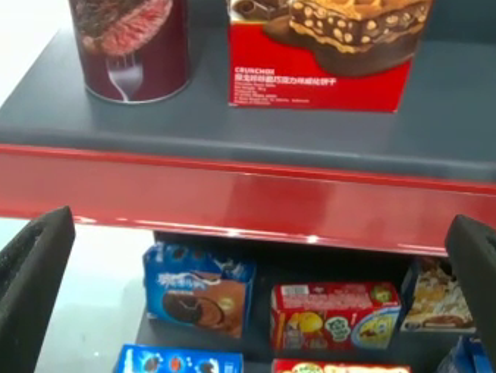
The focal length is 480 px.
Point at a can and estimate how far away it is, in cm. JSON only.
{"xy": [128, 16], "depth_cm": 23.9}
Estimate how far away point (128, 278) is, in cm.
134.6
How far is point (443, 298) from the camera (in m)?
0.592
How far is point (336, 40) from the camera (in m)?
0.239
